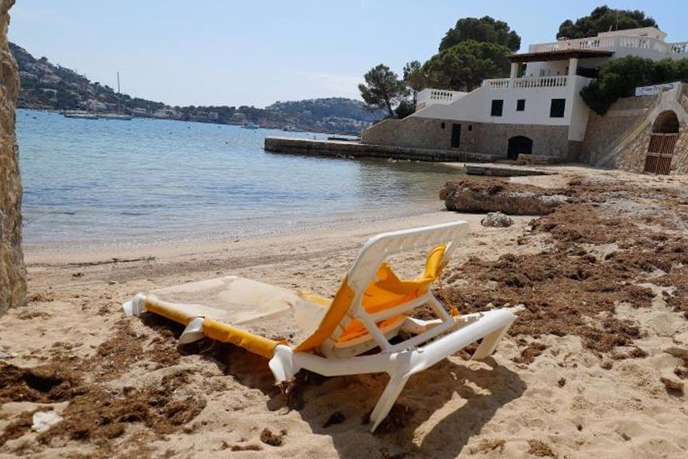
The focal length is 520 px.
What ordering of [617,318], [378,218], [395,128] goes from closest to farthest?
[617,318] → [378,218] → [395,128]

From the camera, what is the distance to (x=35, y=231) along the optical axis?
10.5 meters

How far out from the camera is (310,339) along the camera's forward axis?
2.99 metres

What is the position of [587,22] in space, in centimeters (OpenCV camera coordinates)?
(2389, -2039, 4941)

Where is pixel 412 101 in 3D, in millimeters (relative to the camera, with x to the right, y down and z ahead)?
(7055, -13142, 52436)

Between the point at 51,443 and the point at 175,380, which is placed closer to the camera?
the point at 51,443

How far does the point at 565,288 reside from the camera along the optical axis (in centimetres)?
499

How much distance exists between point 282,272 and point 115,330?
292cm

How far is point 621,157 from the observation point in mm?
24618

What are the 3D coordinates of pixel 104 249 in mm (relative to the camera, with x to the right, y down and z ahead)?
(-4117, 339, 9158)

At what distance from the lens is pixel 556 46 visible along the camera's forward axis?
32809 mm

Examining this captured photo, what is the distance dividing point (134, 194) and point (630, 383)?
15554 millimetres

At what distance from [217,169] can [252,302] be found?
23.4 meters

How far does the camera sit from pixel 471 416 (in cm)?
287

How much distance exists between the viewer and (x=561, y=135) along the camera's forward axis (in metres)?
30.4

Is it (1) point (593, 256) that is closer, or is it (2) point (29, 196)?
(1) point (593, 256)

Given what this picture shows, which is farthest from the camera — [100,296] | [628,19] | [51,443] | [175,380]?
[628,19]

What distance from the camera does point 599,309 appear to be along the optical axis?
4.36m

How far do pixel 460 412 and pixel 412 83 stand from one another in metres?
50.0

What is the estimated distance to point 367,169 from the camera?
95.9 ft

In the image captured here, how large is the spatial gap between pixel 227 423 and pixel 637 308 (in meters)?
3.54

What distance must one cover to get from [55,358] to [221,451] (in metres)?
1.51

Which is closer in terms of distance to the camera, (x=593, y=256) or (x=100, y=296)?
(x=100, y=296)
